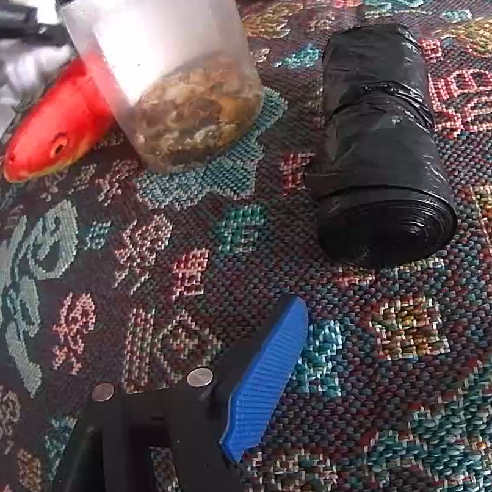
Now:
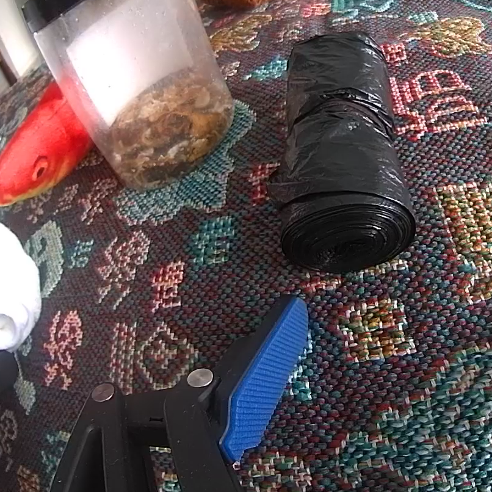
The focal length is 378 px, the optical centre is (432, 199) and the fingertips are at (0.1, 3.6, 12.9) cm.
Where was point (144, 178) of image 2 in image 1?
[168, 161]
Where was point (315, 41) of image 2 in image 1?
[354, 32]
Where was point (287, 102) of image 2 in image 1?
[322, 91]
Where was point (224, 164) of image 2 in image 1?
[253, 151]
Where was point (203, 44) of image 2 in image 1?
[236, 28]
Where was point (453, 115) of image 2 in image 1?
[490, 115]
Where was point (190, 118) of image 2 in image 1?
[218, 102]
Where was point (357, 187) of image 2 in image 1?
[401, 182]
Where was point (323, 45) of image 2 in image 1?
[362, 36]
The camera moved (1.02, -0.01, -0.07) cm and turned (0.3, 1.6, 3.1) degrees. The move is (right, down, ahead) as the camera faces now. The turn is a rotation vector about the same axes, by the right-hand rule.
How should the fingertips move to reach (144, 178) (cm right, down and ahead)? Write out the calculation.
Match in image 1: (168, 161)
Lens distortion: too large to triangulate
Depth ≈ 15.5 cm
Right of the camera ≈ -15.0 cm
Down from the camera ≈ -1.1 cm
Offset = (right, down, depth) - fingertips = (-15.0, -1.1, 15.5) - (0.1, 3.6, 12.9) = (-15.1, -4.7, 2.6) cm
Between the fingers? no
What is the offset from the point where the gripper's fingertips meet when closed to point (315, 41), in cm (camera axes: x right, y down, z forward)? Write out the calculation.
Match in image 1: (354, 32)
Lens distortion: too large to triangulate
Depth ≈ 15.8 cm
Right of the camera ≈ -5.4 cm
Down from the camera ≈ -7.3 cm
Offset = (right, down, depth) - fingertips = (-5.4, -7.3, 15.8) - (0.1, 3.6, 12.9) = (-5.5, -10.9, 2.9) cm
Between the fingers? no
